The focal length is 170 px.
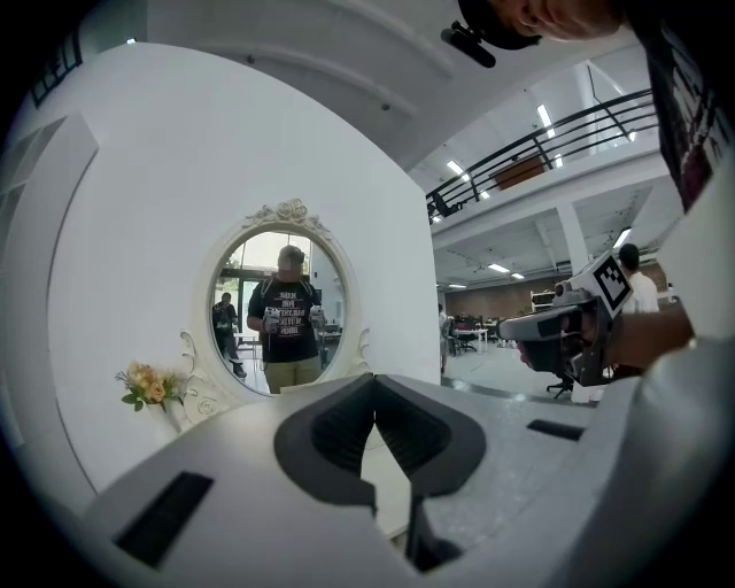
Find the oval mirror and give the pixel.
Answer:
(280, 303)

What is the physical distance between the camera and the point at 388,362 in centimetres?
69.6

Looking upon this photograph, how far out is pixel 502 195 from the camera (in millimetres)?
1994

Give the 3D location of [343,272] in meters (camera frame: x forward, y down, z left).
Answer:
(0.622, -0.070, 0.094)

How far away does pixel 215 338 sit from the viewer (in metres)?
0.40

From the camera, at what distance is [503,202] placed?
1.99 metres

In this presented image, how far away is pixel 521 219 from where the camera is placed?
1.88 m

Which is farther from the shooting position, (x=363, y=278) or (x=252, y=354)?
(x=363, y=278)

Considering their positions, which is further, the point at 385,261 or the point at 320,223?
the point at 385,261

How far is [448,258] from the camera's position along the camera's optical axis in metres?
3.98

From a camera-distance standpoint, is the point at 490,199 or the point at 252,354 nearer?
the point at 252,354

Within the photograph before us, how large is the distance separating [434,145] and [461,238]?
2.77 meters

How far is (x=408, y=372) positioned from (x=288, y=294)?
61.8 centimetres

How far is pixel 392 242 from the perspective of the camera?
79.7 cm

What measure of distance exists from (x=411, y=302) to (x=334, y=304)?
0.39 m

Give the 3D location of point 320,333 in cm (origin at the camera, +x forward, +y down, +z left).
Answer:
(58.8, 14.8, 17.1)

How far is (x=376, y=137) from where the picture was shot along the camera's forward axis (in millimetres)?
3588

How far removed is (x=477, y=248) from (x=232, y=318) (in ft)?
13.64
